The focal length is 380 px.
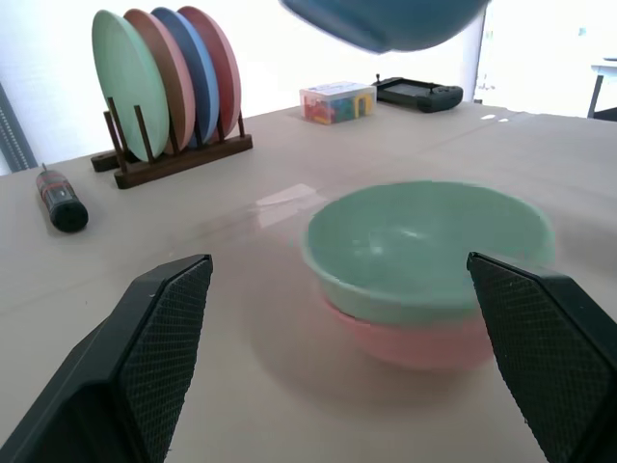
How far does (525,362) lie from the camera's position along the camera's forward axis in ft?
0.254

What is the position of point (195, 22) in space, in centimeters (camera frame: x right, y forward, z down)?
(-15.0, 49.8, -28.1)

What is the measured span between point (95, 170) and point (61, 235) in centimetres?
19.3

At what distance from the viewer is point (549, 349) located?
0.230ft

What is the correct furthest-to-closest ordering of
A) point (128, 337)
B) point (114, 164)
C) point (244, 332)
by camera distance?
point (114, 164)
point (244, 332)
point (128, 337)

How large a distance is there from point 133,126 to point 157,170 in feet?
0.241

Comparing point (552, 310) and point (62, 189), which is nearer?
point (552, 310)

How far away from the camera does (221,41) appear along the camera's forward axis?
1.615 feet

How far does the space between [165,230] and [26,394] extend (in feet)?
0.657

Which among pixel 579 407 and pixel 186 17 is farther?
pixel 186 17

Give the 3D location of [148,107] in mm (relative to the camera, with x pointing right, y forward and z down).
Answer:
(-208, 494, -167)

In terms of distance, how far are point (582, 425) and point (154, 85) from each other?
52.7cm

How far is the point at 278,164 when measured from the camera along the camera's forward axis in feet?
1.806

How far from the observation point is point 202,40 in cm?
50.2

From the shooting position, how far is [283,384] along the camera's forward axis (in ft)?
0.720

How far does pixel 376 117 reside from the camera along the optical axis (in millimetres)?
730

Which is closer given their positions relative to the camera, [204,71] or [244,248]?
[244,248]

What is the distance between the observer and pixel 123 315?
0.221ft

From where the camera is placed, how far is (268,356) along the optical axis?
0.239 m

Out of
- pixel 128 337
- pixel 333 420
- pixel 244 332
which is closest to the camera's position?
pixel 128 337

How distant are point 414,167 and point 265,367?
0.351 meters

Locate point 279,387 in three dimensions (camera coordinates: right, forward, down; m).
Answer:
(-0.017, 0.218, 0.087)

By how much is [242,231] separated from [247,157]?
238 mm
